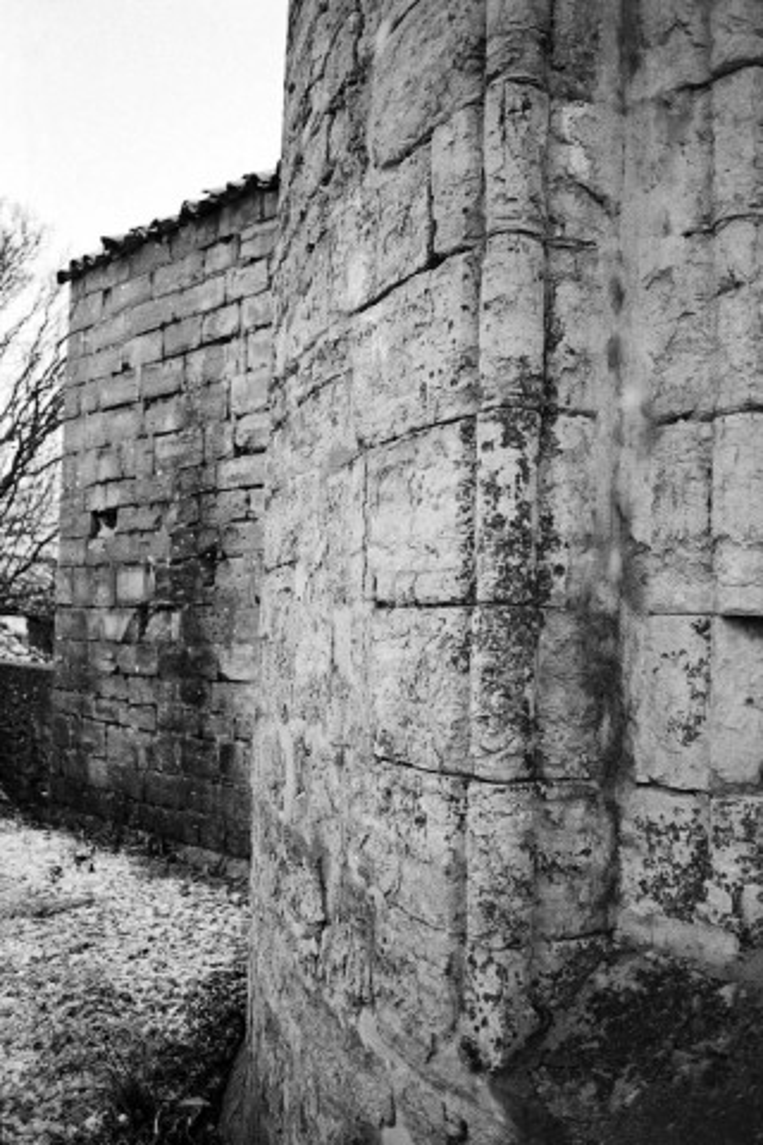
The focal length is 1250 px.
Q1. How long is the rough stone block at (x=499, y=919) physically in feet? Tell me briefly.
A1. Lengthwise, the rough stone block at (x=499, y=919) comes in at around 1.4 ft.

